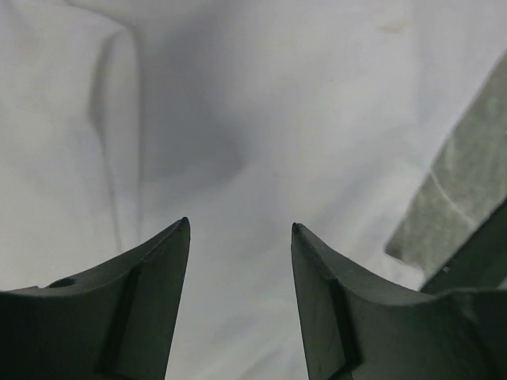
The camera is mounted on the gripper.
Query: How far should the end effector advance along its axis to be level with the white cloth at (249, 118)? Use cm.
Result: 6.8
